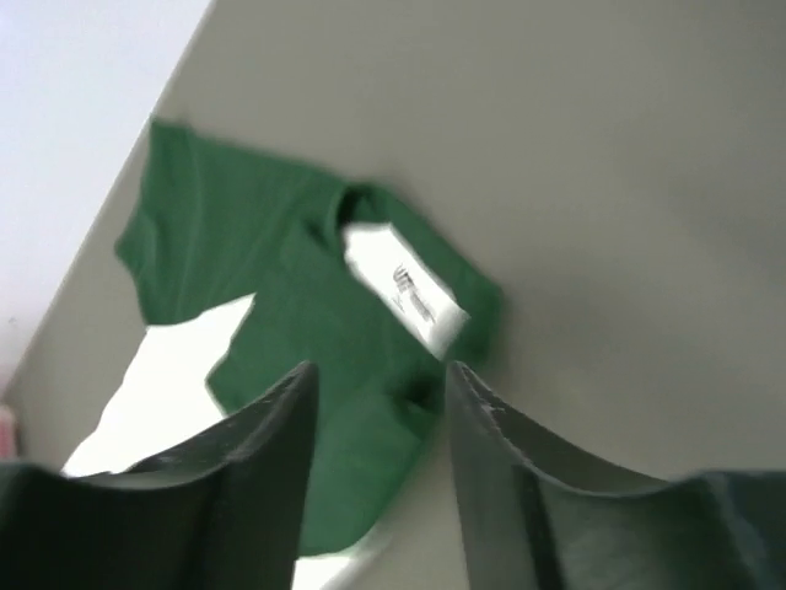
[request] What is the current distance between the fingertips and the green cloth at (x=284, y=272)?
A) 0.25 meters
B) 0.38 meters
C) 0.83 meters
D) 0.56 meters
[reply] A) 0.25 meters
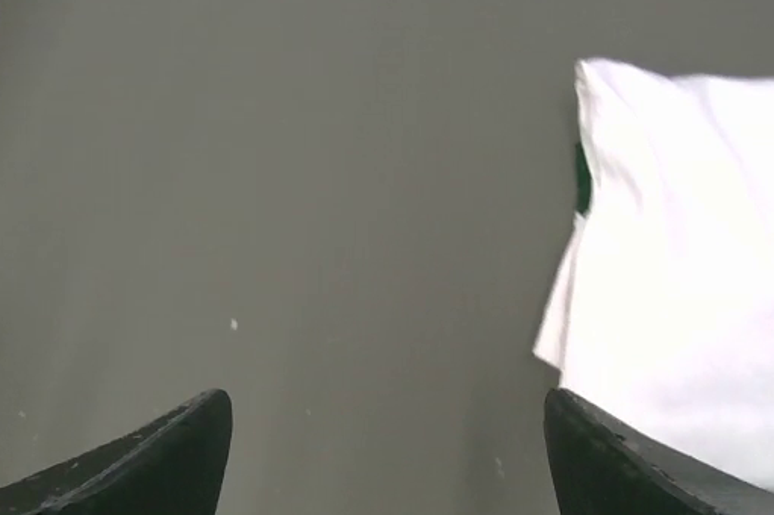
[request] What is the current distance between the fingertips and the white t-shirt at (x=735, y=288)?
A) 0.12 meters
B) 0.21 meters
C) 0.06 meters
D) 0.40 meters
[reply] B) 0.21 meters
